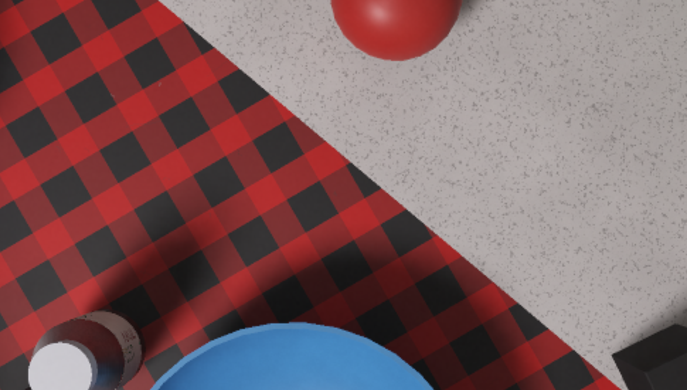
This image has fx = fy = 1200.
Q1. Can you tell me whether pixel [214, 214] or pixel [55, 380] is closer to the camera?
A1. Pixel [55, 380]

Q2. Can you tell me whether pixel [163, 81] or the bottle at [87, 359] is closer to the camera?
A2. The bottle at [87, 359]

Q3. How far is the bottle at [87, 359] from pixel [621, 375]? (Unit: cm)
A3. 29.7 cm

